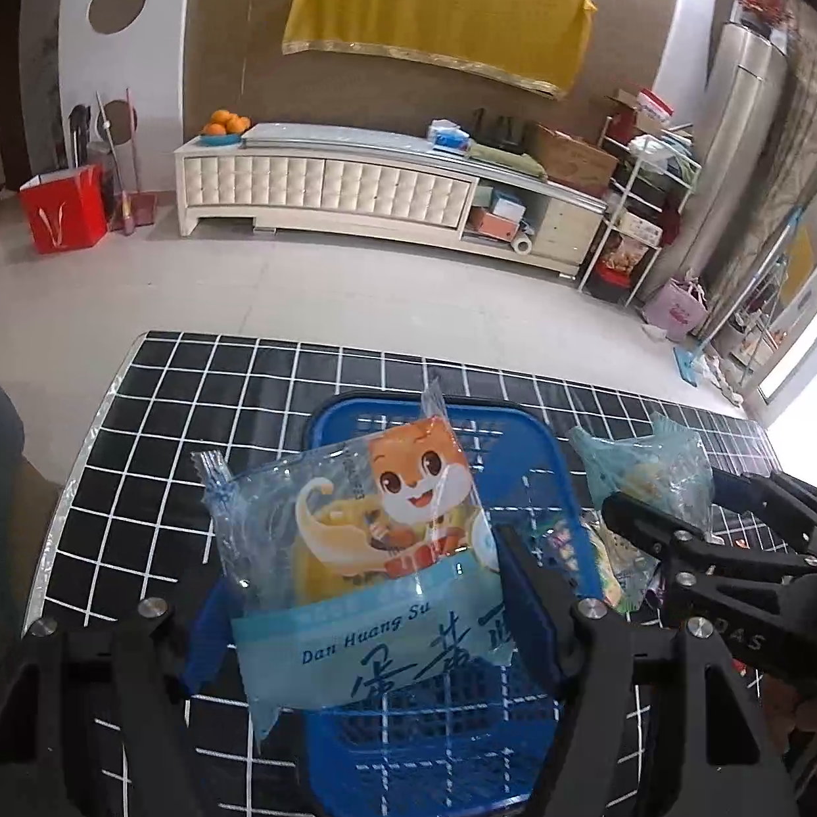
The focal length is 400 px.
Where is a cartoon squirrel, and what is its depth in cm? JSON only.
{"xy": [420, 466], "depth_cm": 10.2}
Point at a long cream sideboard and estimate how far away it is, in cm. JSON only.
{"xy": [299, 176], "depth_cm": 125.8}
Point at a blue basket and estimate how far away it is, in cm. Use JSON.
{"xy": [456, 745], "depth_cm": 23.2}
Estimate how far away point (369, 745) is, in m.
0.229
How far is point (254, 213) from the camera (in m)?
1.362
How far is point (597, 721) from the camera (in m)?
0.041
